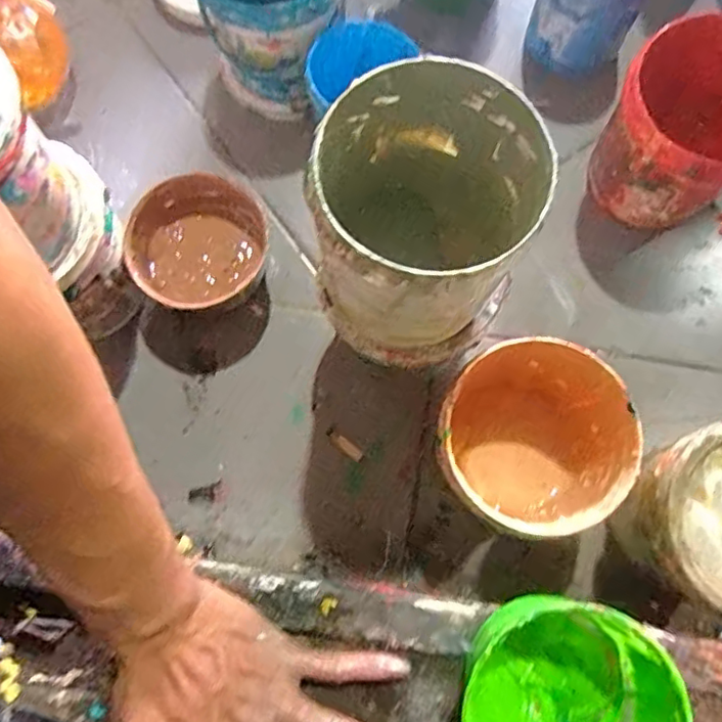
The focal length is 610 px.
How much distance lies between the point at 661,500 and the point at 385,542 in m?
0.208

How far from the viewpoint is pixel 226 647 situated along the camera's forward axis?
0.342 m

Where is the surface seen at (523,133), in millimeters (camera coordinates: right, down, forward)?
(81, -114, 304)

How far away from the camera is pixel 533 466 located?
0.479 meters

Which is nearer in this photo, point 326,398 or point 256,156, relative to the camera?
point 326,398

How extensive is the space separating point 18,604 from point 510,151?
396 mm

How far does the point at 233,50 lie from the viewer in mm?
521

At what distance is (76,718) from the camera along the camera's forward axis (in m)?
0.353

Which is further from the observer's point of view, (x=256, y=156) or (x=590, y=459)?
(x=256, y=156)

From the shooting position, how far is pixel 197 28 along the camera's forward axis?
1.953 feet

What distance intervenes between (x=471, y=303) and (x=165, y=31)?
17.28 inches

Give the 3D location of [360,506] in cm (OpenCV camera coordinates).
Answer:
(0.0, 11.9, 49.9)

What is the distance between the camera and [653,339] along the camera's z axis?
53.3cm

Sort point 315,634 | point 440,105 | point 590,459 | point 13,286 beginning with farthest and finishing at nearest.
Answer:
point 590,459 > point 315,634 > point 440,105 > point 13,286

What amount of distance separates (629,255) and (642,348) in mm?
87

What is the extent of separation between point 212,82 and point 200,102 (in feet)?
0.072

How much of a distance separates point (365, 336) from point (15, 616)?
27.8cm

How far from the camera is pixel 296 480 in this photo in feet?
1.661

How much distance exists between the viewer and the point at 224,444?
512mm

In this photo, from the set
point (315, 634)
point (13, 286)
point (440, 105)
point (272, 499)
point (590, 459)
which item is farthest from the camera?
point (272, 499)

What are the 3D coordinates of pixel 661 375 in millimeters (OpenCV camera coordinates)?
(258, 13, 522)

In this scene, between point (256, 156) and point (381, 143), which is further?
point (256, 156)

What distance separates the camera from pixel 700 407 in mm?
512
